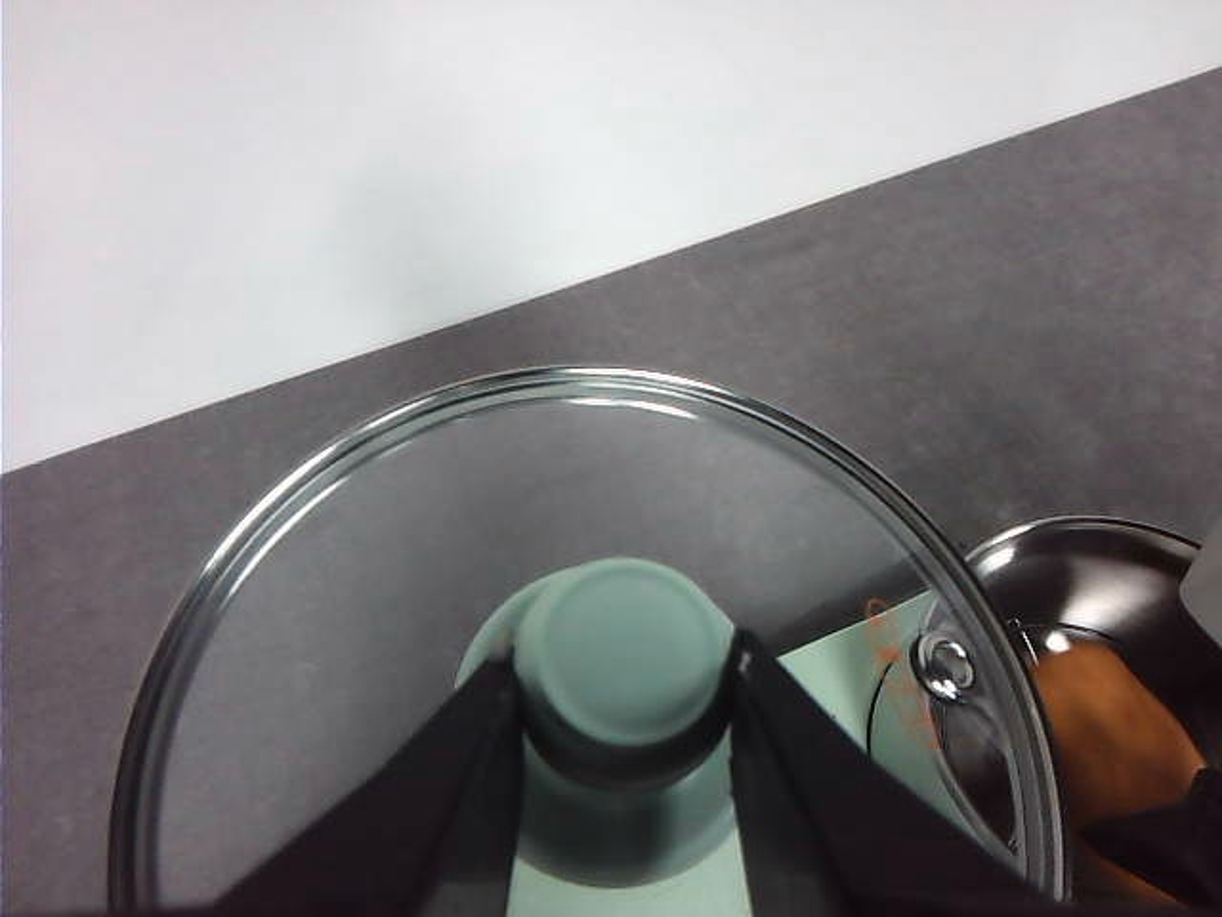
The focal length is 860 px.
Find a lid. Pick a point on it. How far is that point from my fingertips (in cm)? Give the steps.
Where the fingertips would meet: at (632, 667), depth: about 12.3 cm
Lid: at (316, 640), depth: about 17.0 cm
Forward = object depth - fingertip depth = 17.0 - 12.3 = 4.7 cm
Right of the fingertips: about -6.1 cm
Down from the fingertips: about 0.6 cm
Total distance = sqrt(forward^2 + right^2 + down^2) = sqrt(4.7^2 + (-6.1)^2 + 0.6^2) = 7.7 cm
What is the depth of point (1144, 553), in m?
0.354
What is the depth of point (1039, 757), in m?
0.158
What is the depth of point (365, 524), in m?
0.175
